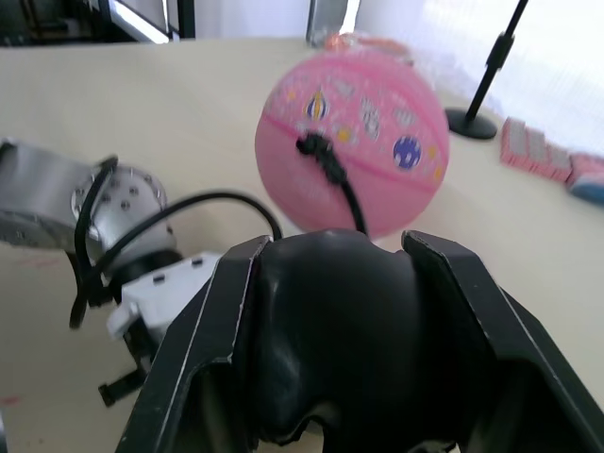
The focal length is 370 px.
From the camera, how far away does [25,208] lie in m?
0.216

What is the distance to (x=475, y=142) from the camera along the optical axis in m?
0.585

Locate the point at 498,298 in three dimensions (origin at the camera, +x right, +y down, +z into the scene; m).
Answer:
(0.033, 0.013, 0.063)

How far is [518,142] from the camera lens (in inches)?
22.51

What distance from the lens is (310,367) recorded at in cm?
6.2

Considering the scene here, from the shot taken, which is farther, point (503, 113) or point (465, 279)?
point (503, 113)

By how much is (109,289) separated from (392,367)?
0.201 m

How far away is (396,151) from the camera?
268 mm

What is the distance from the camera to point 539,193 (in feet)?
1.623

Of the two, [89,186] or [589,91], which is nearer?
[89,186]

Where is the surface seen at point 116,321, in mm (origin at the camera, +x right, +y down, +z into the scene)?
(-100, 52, 194)

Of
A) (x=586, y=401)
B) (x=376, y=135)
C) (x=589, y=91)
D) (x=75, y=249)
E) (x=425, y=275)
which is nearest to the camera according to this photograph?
(x=586, y=401)

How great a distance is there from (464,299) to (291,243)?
0.118ft

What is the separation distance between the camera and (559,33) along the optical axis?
63.8cm

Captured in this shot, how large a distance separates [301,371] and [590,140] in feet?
2.598

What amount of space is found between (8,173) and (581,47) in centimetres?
80.9

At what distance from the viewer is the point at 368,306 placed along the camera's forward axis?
67 millimetres

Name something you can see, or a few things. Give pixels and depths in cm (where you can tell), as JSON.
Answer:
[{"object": "black T-handle", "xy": [331, 329]}, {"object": "ball", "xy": [355, 142], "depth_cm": 26.3}]
